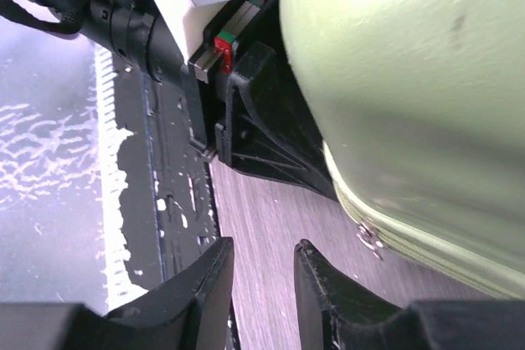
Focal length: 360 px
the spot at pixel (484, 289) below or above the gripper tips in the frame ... Below.
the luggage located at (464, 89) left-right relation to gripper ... Right.
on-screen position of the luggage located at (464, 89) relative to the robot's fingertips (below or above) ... Above.
